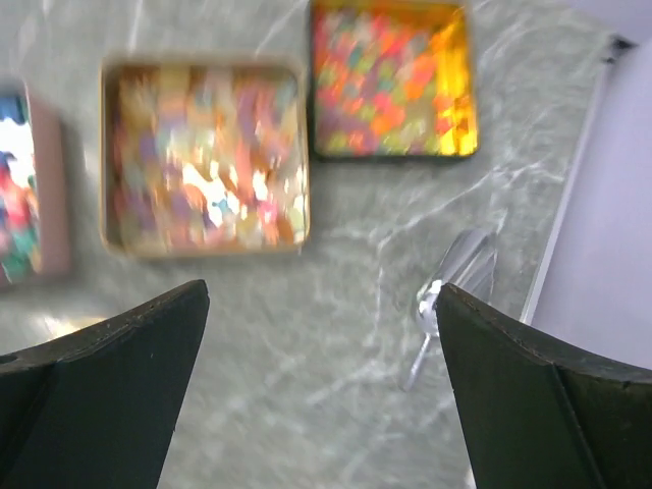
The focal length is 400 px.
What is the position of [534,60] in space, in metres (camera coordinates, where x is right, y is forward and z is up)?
(0.245, 0.485, 0.222)

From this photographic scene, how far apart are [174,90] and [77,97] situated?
0.328 ft

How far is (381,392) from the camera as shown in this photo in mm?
422

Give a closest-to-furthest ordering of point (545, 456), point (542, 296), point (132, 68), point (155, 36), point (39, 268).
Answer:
point (545, 456) → point (39, 268) → point (132, 68) → point (155, 36) → point (542, 296)

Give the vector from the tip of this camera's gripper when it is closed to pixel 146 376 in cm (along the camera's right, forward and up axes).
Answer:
(-4.4, -4.5, -1.7)

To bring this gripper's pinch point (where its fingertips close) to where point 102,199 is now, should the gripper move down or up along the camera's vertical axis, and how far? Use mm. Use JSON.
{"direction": "up", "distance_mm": 56}

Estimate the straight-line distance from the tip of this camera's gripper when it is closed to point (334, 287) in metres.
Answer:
0.277

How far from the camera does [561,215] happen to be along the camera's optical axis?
1.560 feet

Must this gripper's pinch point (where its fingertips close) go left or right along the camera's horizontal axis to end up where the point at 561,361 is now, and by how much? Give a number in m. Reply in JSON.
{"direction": "right", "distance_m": 0.050}

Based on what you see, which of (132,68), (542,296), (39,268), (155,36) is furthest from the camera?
(542,296)

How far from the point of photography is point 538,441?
0.250 feet

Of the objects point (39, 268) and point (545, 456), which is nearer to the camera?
point (545, 456)

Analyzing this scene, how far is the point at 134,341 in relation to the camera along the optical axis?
3.86 inches

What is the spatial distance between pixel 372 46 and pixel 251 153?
7.13 inches

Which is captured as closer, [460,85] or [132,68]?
[132,68]

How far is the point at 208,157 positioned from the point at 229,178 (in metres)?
0.030

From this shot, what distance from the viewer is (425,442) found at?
42.5 centimetres

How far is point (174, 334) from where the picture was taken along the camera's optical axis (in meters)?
0.122

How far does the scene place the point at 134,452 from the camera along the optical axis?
0.326 feet

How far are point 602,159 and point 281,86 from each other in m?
0.400

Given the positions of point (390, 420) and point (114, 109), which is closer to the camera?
point (114, 109)

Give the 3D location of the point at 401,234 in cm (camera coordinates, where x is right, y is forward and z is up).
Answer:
(7.4, 44.1, 0.8)

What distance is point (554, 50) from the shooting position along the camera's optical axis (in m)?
0.491

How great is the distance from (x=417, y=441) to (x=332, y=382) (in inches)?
4.42

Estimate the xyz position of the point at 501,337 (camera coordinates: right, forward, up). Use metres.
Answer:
(0.040, 0.094, -0.023)

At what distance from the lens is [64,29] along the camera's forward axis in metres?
0.404
